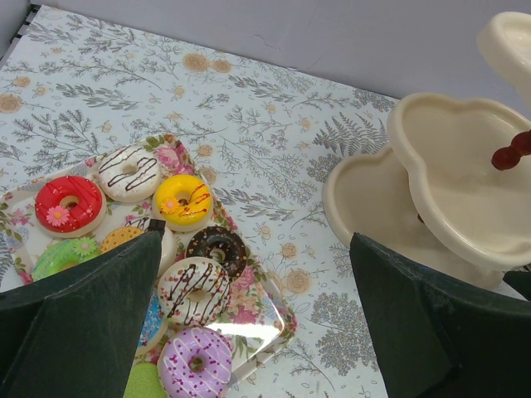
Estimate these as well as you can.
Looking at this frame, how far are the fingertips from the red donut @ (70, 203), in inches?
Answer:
Around 11.4 in
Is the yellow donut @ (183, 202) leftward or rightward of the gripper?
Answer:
Left
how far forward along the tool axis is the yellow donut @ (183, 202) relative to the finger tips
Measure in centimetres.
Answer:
Around 16.0 cm
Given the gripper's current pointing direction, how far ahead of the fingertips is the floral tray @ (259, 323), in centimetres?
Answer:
Around 4.4 cm
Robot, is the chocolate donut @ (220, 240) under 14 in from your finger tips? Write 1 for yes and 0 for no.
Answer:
1
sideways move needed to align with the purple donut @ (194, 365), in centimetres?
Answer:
Left by 5.9 cm
